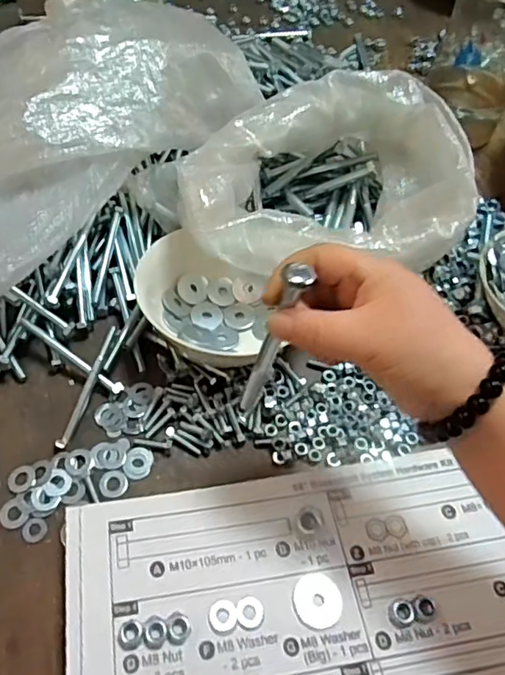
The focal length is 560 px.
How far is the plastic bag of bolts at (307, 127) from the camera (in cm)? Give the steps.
Edges: (176, 175), (475, 173)
True span ≈ 25.5 cm
Span in the image = √((475 - 176)² + (175 - 173)²) = 299 px
Distance from the camera = focal length · true span / span in the image = 560 · 25.5 / 299 = 47.8 cm
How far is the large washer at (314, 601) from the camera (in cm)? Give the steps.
Edges: (317, 572), (317, 630)
True span ≈ 3.5 cm
Span in the image = 630 - 572 = 58 px
Distance from the camera = focal length · true span / span in the image = 560 · 3.5 / 58 = 33.8 cm
